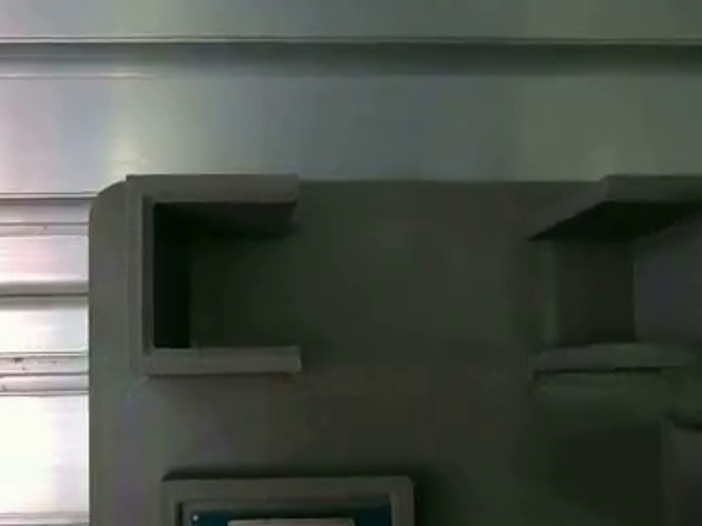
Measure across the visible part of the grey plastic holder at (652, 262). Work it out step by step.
Actual size ≈ 3.8 cm
Edge pixels: (646, 179), (652, 368)
Size in the image = √((652 - 646)² + (368 - 179)²) = 189 px
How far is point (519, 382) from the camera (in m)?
0.180
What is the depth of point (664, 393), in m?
0.181
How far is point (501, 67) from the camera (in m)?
0.190
